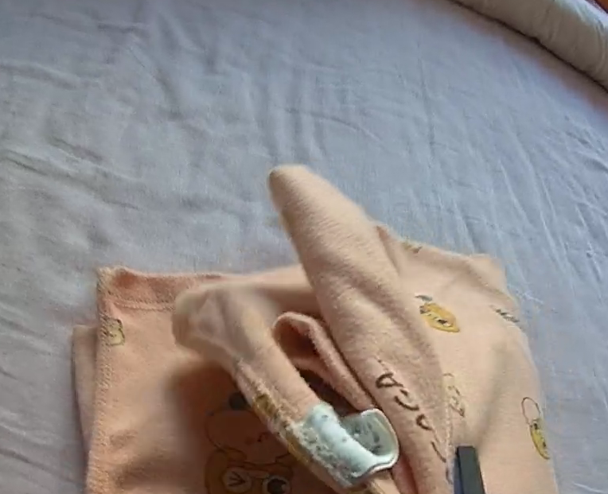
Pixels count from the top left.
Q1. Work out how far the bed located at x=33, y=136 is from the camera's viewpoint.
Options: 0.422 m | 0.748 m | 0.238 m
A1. 0.238 m

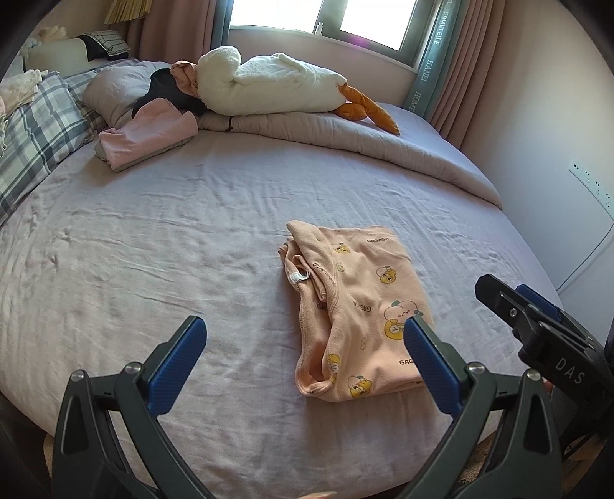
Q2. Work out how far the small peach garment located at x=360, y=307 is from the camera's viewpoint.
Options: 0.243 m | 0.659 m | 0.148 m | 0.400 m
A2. 0.243 m

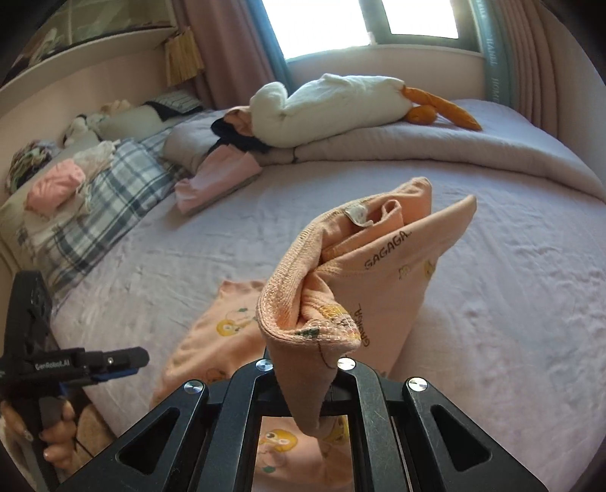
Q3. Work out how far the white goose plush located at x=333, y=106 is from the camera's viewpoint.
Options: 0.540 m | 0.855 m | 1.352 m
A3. 0.540 m

